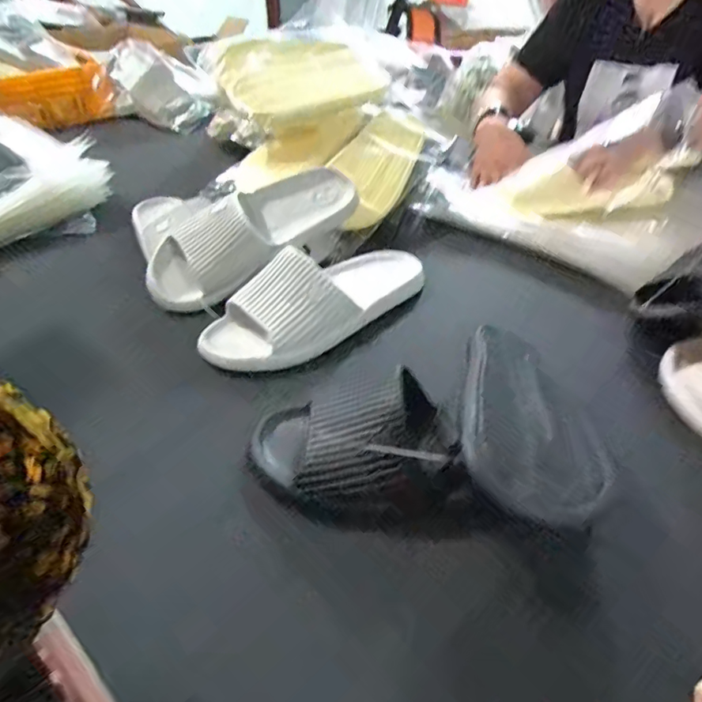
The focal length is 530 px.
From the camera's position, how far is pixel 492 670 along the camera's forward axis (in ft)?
1.153

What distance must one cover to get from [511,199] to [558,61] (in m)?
0.427

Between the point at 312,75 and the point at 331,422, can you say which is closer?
the point at 331,422

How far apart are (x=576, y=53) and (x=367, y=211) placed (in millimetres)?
622

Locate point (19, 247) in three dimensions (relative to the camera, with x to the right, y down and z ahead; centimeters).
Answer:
(-45.3, -14.1, 72.4)

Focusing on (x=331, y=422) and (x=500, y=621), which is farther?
(x=331, y=422)

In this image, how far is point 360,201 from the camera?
2.248 feet

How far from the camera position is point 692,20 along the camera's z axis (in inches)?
34.43

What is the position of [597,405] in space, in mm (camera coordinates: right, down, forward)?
(233, 52, 501)

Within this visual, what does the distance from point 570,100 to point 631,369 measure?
71.2 centimetres

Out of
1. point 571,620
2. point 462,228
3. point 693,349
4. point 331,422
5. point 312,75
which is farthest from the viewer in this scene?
point 312,75

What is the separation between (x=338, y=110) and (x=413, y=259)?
28.9 cm

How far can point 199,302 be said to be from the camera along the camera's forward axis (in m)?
0.632

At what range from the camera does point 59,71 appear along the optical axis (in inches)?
40.04

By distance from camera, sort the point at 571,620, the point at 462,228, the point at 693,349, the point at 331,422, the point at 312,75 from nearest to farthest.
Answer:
1. the point at 571,620
2. the point at 331,422
3. the point at 693,349
4. the point at 462,228
5. the point at 312,75

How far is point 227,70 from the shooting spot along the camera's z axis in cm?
77.1

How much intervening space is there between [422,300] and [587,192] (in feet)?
1.064

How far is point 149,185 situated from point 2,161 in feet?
0.710

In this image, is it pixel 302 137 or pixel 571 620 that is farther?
pixel 302 137

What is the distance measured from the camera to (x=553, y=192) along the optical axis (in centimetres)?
77.4

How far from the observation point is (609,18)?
0.935 meters

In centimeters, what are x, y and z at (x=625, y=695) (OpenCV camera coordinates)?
(16.9, 21.2, 32.7)

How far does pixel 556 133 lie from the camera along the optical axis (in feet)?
3.501
